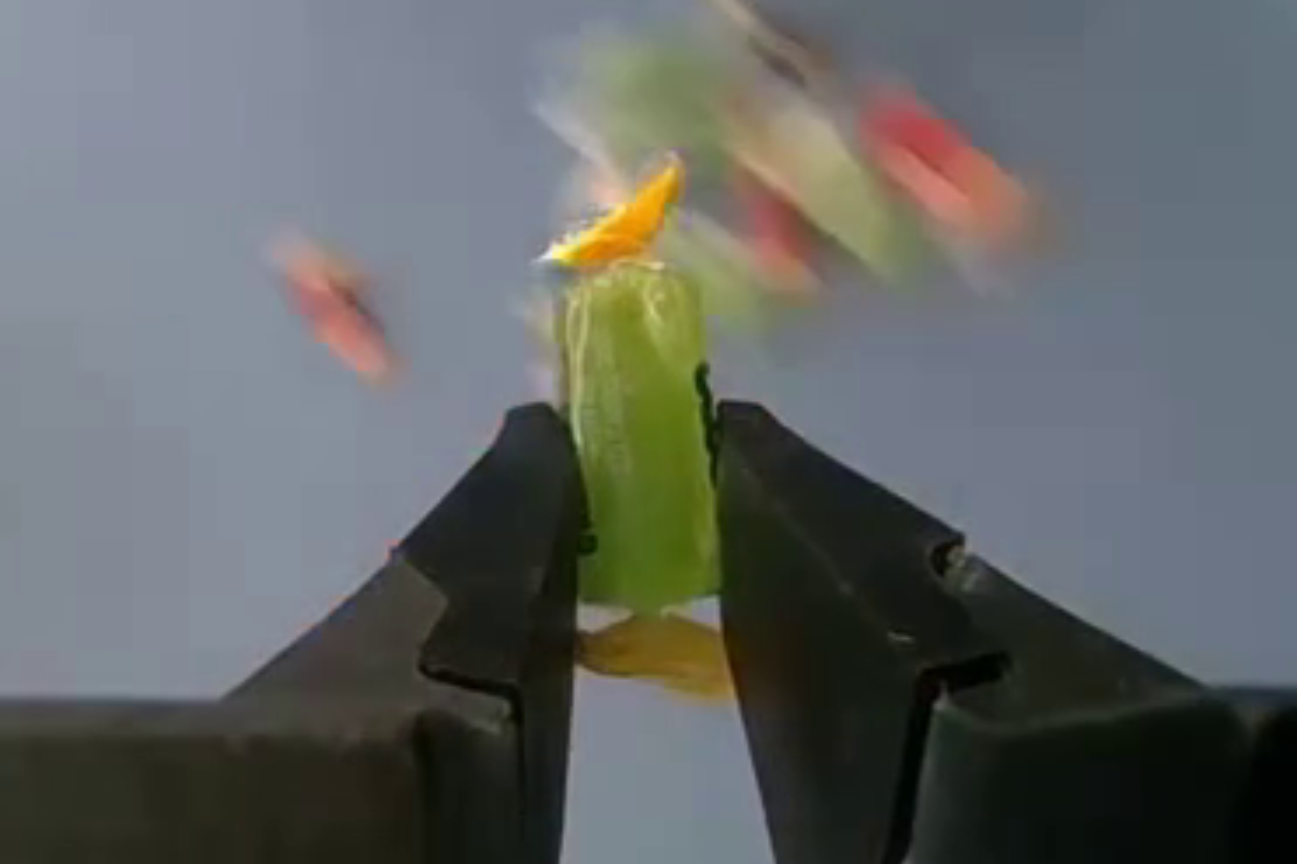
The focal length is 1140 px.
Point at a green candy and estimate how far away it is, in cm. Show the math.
Location: (631, 323)
Endpoints: (626, 260), (647, 609)
Apparent size = √((647 − 626)² + (609 − 260)²) = 350 px
Physical size ≈ 3.2 cm
Depth = focal length × physical size ÷ apparent size = 1140 × 3.2 ÷ 350 = 10.4 cm
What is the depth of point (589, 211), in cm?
39.4
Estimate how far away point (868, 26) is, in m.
0.393
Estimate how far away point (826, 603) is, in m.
0.071
